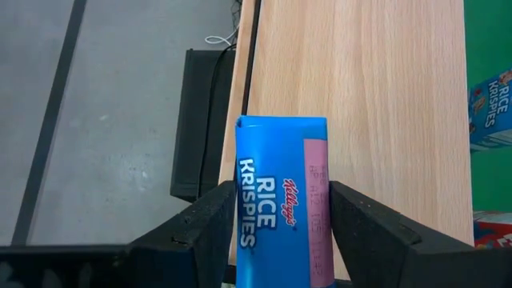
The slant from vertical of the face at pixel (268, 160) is 84°.
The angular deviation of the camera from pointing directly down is 12°.
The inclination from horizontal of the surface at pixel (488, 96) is 88°.
